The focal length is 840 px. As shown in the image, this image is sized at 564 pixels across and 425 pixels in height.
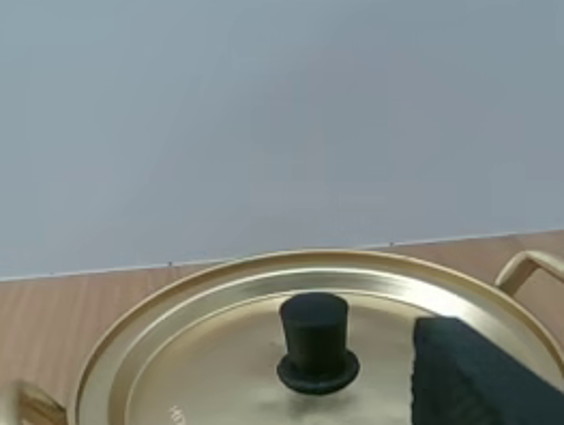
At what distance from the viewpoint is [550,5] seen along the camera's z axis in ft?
1.530

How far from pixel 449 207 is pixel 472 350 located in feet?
1.372

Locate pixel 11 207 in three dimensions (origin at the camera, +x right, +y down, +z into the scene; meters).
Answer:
(-0.157, -0.004, 0.483)

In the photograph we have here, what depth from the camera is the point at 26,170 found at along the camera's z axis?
0.475 meters

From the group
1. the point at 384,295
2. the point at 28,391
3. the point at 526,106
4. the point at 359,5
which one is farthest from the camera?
the point at 526,106

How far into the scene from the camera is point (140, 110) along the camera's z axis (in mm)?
467

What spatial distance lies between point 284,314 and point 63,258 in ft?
0.859

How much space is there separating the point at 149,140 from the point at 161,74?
40 mm

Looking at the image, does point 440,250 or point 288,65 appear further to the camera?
point 440,250

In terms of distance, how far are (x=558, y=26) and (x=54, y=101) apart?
28.8 cm

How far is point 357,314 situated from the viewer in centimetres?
32.0

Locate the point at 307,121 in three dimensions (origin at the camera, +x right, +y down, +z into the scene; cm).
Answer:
(1.5, -5.3, 48.1)

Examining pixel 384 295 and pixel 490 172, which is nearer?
pixel 384 295

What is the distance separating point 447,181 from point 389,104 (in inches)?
2.47

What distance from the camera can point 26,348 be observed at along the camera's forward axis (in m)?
0.439

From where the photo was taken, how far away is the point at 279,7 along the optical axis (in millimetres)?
450

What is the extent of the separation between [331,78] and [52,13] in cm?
15.7

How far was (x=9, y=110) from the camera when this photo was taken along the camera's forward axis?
0.458 metres

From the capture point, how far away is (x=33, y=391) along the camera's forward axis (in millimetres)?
270

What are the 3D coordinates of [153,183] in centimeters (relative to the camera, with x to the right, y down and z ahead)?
(-7.5, -1.8, 48.6)

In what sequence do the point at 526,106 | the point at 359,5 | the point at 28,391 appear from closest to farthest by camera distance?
the point at 28,391, the point at 359,5, the point at 526,106

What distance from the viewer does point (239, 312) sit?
13.02 inches

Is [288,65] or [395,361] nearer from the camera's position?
[395,361]
